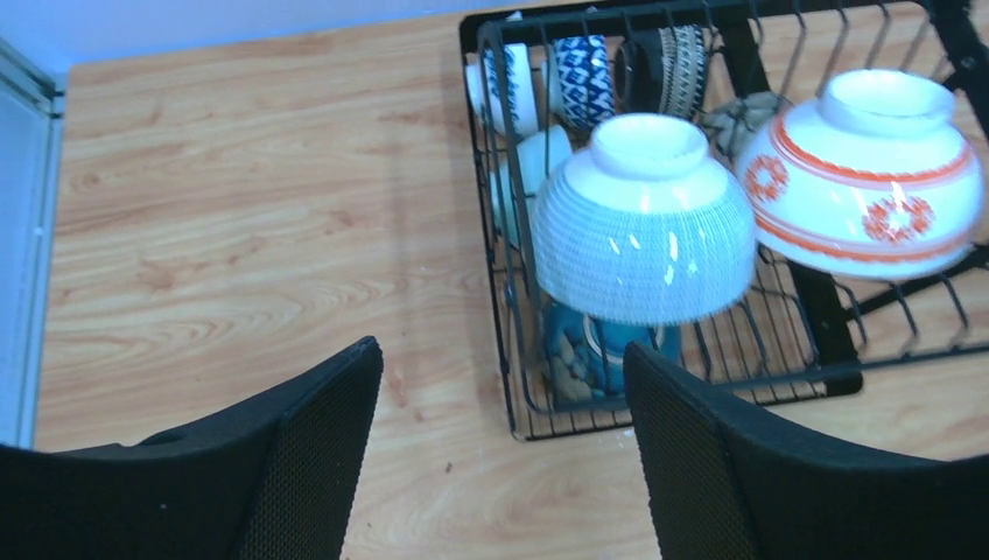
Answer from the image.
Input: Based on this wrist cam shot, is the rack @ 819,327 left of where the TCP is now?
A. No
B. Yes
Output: A
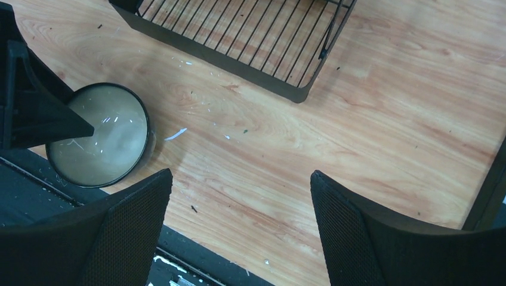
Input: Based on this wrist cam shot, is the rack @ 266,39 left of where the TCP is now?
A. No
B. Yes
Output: A
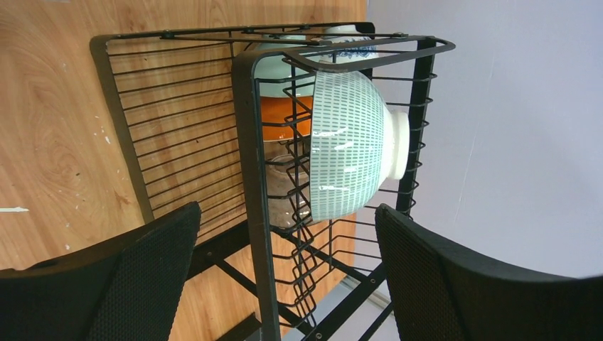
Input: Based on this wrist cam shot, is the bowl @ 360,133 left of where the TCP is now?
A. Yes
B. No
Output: B
